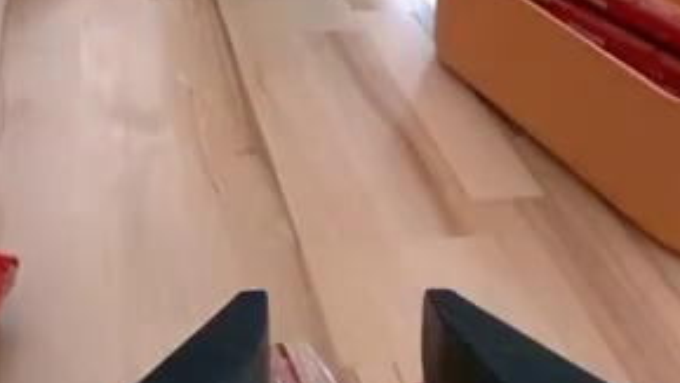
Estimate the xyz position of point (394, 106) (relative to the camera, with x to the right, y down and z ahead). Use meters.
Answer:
(0.030, -0.048, 0.441)

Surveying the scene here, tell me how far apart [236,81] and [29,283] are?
184mm

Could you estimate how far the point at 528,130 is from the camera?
42.7cm

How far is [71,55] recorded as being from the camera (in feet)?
1.419

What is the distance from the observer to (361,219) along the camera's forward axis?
35.9 cm

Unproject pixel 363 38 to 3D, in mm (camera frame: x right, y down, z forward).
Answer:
(14, -99, 500)

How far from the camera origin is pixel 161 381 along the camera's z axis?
0.075m

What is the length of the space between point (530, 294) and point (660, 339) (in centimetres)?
5.4

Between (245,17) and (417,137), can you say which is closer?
(417,137)

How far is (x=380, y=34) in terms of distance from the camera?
510 millimetres

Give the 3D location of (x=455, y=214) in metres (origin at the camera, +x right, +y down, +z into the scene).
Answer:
(0.054, 0.011, 0.372)

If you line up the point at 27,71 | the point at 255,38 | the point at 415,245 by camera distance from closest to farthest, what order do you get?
the point at 415,245
the point at 27,71
the point at 255,38

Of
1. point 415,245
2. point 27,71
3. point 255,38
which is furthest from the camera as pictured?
point 255,38

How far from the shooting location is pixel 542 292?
1.115ft

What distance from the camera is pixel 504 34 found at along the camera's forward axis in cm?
41.4

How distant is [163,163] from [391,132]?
12.5 centimetres

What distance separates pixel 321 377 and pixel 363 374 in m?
0.016

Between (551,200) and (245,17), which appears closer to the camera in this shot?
(551,200)

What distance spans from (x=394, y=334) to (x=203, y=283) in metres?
0.080

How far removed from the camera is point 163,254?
1.052 feet

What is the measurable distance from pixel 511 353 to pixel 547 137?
13.46 inches

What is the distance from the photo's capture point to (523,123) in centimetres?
42.7
